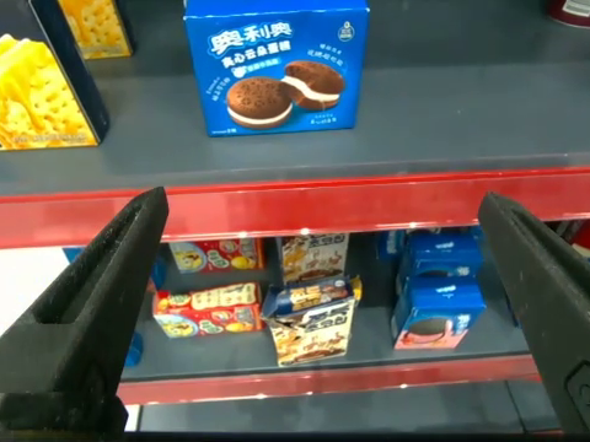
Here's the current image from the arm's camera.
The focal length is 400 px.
Question: What is the distance between the camera and the blue cookie box @ (275, 64)? A rough figure will do. Spell it out.
Answer: two hundred forty-two millimetres

Question: What is the distance between the blue cookie box @ (275, 64) and the spot at (473, 128), measured point to point? A rough figure will do. Spell it out.
Answer: one hundred forty-seven millimetres

Question: Identify whichever of the spot at (284, 302) and the spot at (473, 128) lies farther from the camera.
Answer: the spot at (284, 302)

